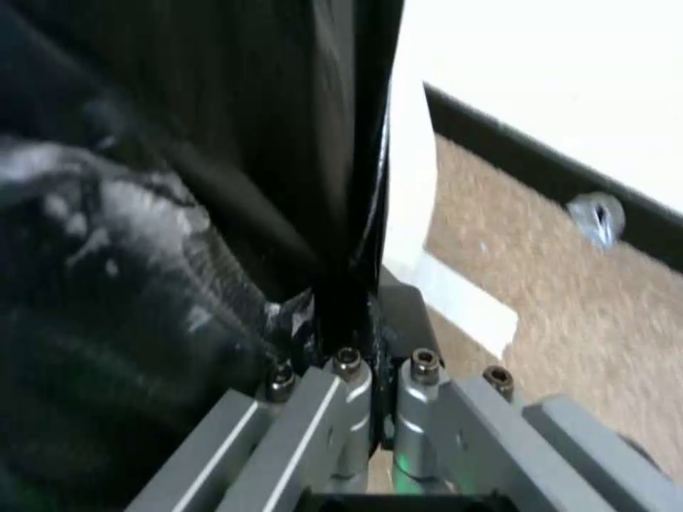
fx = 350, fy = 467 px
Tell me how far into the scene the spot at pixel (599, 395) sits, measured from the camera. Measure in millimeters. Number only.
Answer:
379
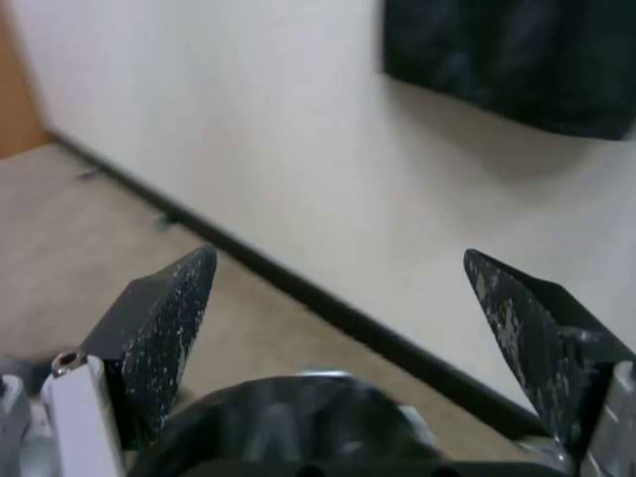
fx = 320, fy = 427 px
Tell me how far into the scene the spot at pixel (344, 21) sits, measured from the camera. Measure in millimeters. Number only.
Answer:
452
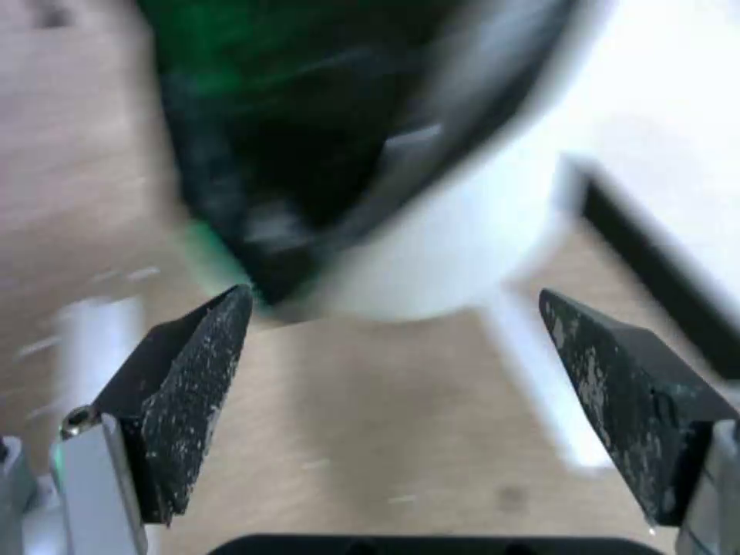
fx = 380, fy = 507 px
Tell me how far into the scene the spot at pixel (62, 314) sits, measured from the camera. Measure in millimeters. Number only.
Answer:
351
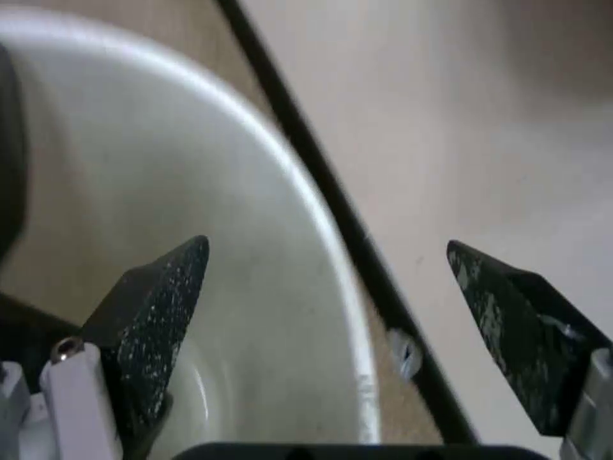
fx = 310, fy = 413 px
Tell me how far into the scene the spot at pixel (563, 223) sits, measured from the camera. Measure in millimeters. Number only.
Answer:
330
